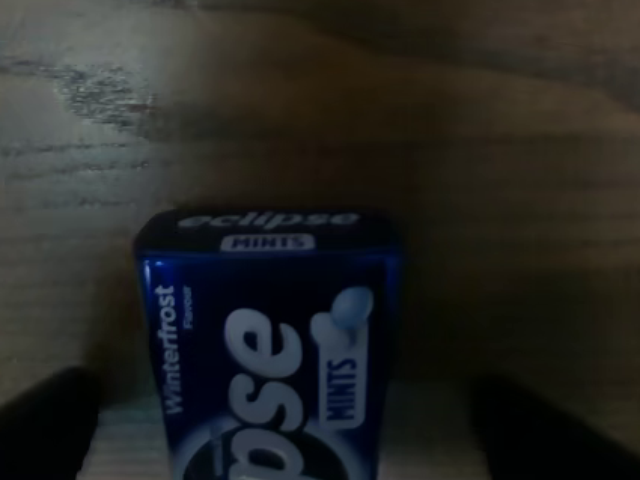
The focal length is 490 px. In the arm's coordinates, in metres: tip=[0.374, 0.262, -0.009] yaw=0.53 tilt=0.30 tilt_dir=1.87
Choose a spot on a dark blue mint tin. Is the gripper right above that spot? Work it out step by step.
Dark blue mint tin: pixel (268, 282)
Spot straight below the gripper: (296, 365)
Offset right in the image ≈ -0.004 m
Offset up in the image ≈ 0.025 m
Image right, in the arm's axes = (cos(yaw), sin(yaw)) = (cos(0.53), sin(0.53)) = (0.863, 0.506)
Image up, in the arm's axes = (-sin(yaw), cos(yaw)) = (-0.506, 0.863)
Move = offset right × image right + offset up × image up = -0.004 × (0.863, 0.506) + 0.025 × (-0.506, 0.863) = (-0.016, 0.020) m
New position = tip + move = (0.374, 0.262) + (-0.016, 0.020) = (0.358, 0.282) m
Length of the move = √((-0.016)² + 0.020²) = 0.026 m
Lined up (within 0.02 m)? 0.026 ≥ 0.02, so no
